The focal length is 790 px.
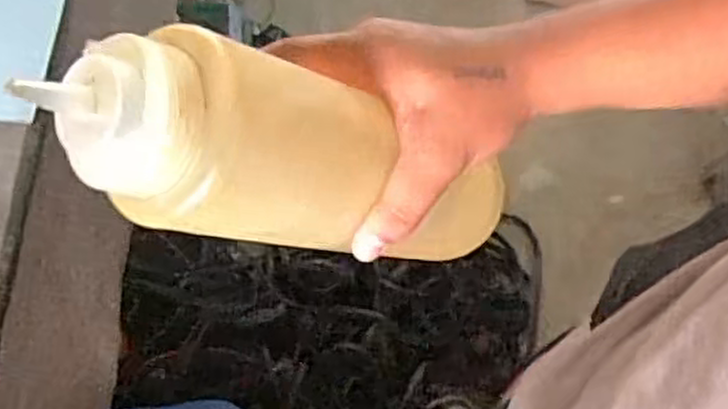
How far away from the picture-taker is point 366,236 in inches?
14.43

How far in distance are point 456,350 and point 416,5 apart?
2.872 ft

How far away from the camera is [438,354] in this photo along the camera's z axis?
1.314 meters

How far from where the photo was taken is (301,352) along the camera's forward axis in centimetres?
123.9

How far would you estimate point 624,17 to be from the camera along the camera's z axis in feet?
1.247

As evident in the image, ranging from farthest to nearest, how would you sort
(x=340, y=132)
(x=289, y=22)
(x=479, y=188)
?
(x=289, y=22), (x=479, y=188), (x=340, y=132)

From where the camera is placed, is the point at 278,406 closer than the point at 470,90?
No

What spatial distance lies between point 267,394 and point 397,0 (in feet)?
3.385

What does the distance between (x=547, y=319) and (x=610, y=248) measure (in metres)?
0.183

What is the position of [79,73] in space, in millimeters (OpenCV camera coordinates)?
(-100, -46, 273)

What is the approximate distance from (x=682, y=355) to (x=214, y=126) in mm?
183

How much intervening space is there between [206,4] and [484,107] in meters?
1.115

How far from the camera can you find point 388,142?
1.184 ft

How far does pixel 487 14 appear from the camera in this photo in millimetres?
1943

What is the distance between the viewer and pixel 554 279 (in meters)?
1.432

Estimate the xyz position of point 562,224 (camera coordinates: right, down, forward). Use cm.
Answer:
(36.1, 3.7, 144.8)

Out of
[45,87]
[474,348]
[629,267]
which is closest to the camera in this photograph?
[45,87]

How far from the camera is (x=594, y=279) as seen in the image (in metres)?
1.445

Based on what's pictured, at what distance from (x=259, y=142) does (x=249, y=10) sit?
1375 mm

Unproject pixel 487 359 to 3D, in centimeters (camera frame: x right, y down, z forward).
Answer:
(20.8, 26.1, 132.8)

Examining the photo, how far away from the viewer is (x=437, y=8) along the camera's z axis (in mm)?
1887

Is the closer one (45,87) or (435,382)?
(45,87)

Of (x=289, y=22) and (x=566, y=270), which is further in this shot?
(x=289, y=22)
